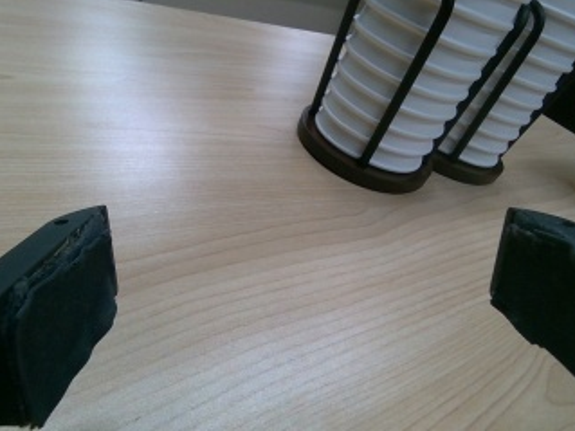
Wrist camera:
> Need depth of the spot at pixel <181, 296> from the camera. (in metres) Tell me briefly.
The distance between the lens and the spot at pixel <181, 296> is 0.158 m.
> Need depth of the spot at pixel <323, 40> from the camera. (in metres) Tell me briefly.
The distance between the lens and the spot at pixel <323, 40> is 0.515 m.
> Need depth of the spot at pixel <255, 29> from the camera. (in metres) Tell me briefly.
The distance between the lens and the spot at pixel <255, 29> is 0.455 m.
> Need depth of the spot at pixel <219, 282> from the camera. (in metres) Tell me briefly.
The distance between the lens and the spot at pixel <219, 282> is 0.171 m.
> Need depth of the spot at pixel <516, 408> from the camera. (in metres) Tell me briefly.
The distance between the lens and the spot at pixel <516, 408> is 0.174 m.
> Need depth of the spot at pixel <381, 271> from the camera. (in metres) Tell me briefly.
The distance between the lens and the spot at pixel <381, 271> is 0.211 m.
